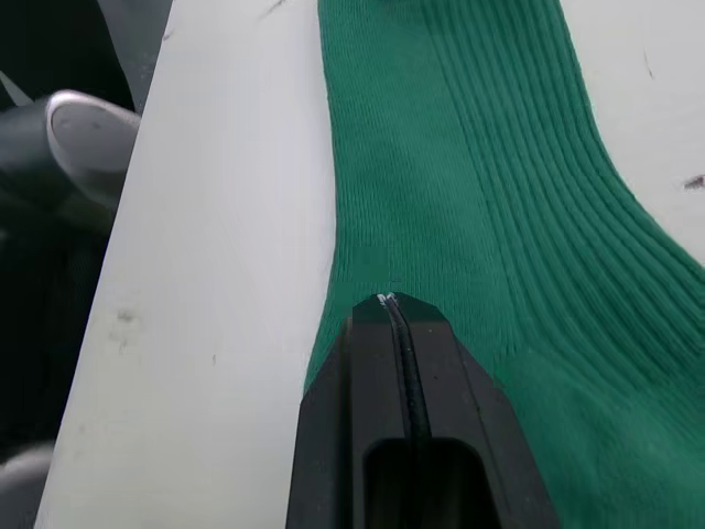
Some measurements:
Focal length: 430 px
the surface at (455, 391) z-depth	2.5 in
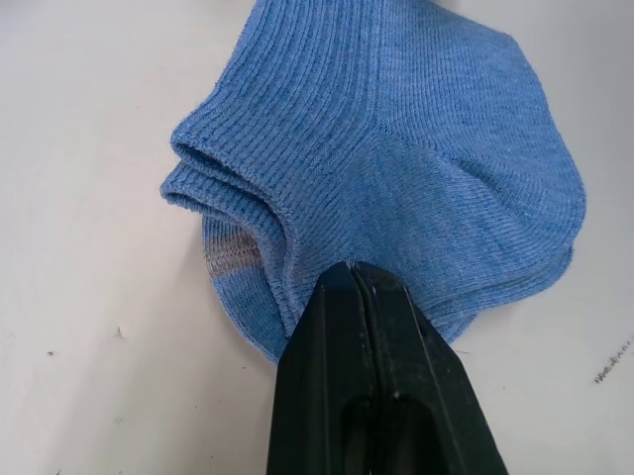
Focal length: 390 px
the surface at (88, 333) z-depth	4.3 in
